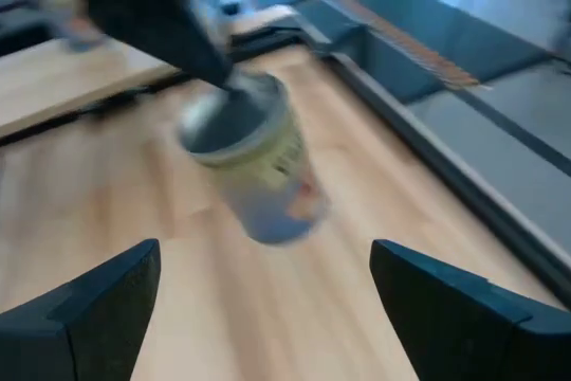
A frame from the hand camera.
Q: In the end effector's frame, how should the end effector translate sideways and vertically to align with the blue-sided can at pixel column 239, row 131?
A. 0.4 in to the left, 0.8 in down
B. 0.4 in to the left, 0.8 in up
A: B
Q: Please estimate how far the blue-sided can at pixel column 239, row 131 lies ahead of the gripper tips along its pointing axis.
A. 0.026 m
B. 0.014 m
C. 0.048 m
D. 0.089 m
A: D
